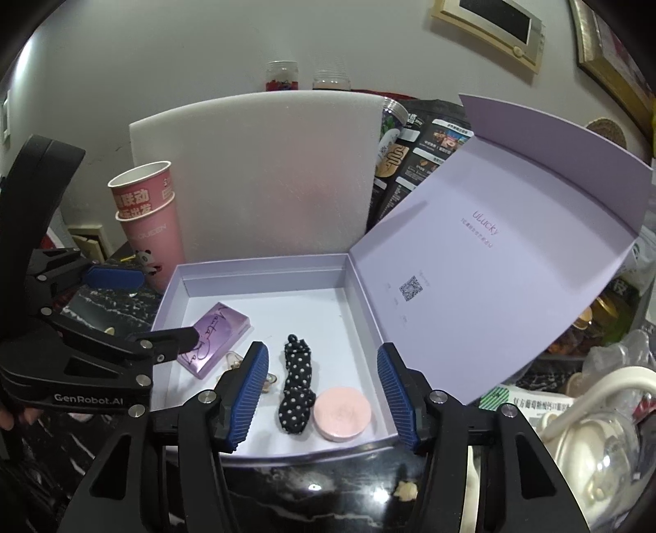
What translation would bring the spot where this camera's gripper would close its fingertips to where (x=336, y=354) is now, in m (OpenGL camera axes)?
(0.013, -0.044, -0.137)

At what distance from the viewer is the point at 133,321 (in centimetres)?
27.7

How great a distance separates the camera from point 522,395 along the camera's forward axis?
0.446 ft

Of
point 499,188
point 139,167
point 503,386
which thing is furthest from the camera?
point 139,167

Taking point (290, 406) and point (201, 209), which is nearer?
point (290, 406)

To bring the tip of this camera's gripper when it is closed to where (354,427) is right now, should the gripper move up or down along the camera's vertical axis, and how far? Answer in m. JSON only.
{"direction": "down", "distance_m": 0.086}

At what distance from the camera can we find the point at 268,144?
9.20 inches

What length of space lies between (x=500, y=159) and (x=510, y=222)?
0.083m

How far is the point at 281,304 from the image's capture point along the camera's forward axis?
0.317m

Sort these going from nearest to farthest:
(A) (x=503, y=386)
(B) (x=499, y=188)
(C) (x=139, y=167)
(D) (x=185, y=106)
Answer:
(A) (x=503, y=386) → (B) (x=499, y=188) → (D) (x=185, y=106) → (C) (x=139, y=167)

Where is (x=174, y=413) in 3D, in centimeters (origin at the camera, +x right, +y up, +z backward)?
(-5.0, -4.5, -6.5)

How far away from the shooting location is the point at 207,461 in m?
0.048

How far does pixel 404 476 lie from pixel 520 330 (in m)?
0.158

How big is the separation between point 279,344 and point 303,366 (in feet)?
0.185

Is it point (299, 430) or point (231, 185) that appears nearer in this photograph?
point (299, 430)

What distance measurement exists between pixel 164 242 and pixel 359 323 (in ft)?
0.855

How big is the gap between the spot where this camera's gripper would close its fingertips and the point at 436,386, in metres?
0.091

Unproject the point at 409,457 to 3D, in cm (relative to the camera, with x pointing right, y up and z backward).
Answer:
(7.9, -16.2, -17.9)

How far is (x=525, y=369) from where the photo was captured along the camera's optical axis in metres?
0.137

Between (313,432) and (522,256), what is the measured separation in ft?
0.736

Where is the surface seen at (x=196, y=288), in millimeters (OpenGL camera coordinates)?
(-169, -11, -308)

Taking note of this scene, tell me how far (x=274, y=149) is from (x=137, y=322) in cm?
28.6

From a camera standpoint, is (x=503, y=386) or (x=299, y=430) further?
(x=299, y=430)

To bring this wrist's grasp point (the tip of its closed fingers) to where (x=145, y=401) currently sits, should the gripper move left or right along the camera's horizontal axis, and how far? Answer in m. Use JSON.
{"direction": "left", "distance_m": 0.079}

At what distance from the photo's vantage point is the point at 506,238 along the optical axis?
156mm

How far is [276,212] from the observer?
0.286 metres

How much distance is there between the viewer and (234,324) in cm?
26.7
